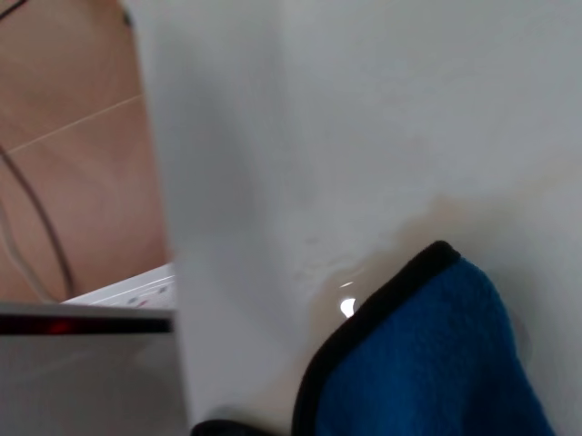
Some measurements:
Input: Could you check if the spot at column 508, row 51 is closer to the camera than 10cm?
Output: No
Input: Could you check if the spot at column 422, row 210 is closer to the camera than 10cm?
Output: No
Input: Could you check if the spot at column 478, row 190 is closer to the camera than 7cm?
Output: No
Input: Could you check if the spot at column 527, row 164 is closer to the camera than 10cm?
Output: No
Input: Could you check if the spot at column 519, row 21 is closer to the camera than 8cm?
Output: No
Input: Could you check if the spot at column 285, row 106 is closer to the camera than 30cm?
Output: Yes
